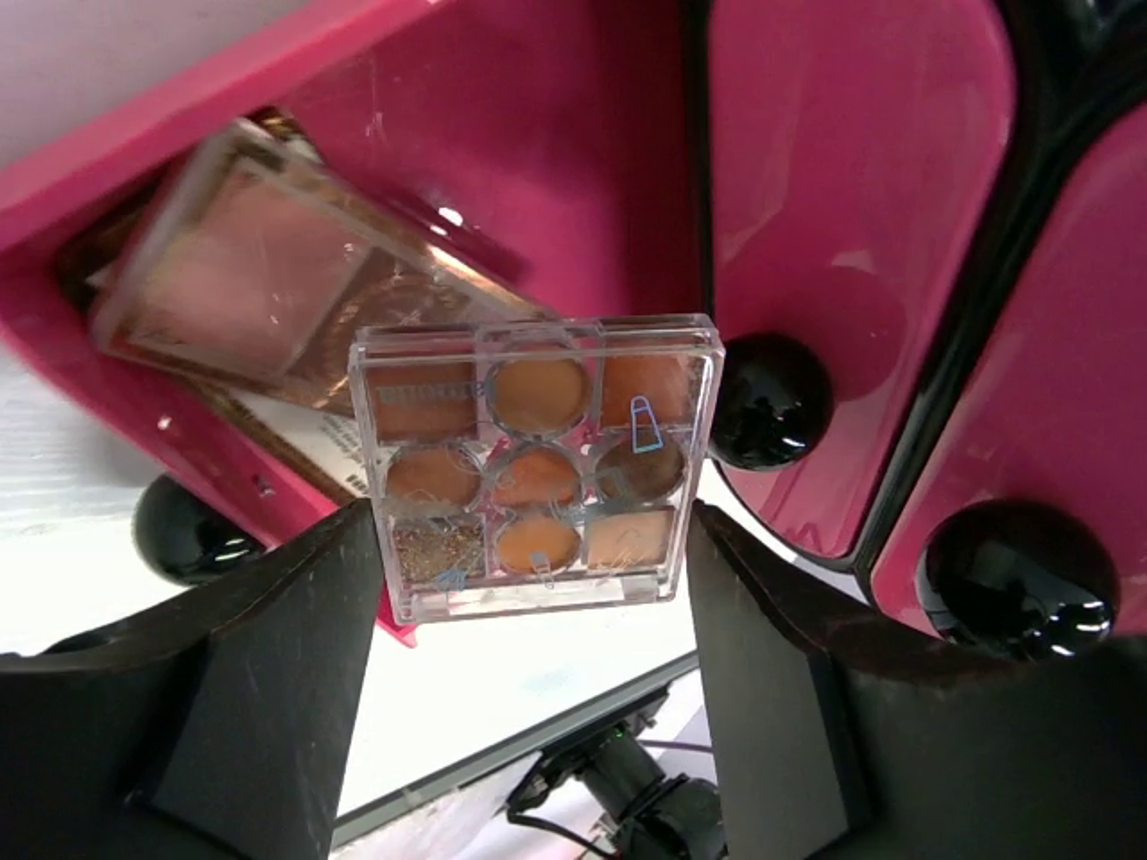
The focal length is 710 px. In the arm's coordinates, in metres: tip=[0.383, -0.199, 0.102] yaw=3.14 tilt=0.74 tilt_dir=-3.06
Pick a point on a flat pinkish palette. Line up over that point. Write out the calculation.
Flat pinkish palette: at (271, 269)
Where the gripper would land: (534, 516)
Error right in the picture ≈ -0.021 m
Error up in the picture ≈ 0.048 m
Picture right, in the arm's axes = (cos(yaw), sin(yaw)) = (cos(3.14), sin(3.14)) = (-1.000, 0.002)
Picture up, in the arm's axes = (-sin(yaw), cos(yaw)) = (-0.002, -1.000)
Move = error right × picture right + error up × picture up = -0.021 × (-1.000, 0.002) + 0.048 × (-0.002, -1.000) = (0.021, -0.048) m
New position = tip + move = (0.383, -0.199) + (0.021, -0.048) = (0.404, -0.247) m
Length of the move = √(0.021² + (-0.048)²) = 0.052 m
Lined up before moving (within 0.02 m)? 0.052 ≥ 0.02, so no
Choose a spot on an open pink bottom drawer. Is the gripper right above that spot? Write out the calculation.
Open pink bottom drawer: at (540, 108)
Where the gripper would land: (534, 516)
Error right in the picture ≈ 0.059 m
Error up in the picture ≈ 0.049 m
Picture right, in the arm's axes = (cos(yaw), sin(yaw)) = (cos(3.14), sin(3.14)) = (-1.000, 0.002)
Picture up, in the arm's axes = (-sin(yaw), cos(yaw)) = (-0.002, -1.000)
Move = error right × picture right + error up × picture up = 0.059 × (-1.000, 0.002) + 0.049 × (-0.002, -1.000) = (-0.059, -0.049) m
New position = tip + move = (0.383, -0.199) + (-0.059, -0.049) = (0.324, -0.248) m
Length of the move = √((-0.059)² + (-0.049)²) = 0.077 m
Lined up (within 0.02 m)? 0.077 ≥ 0.02, so no
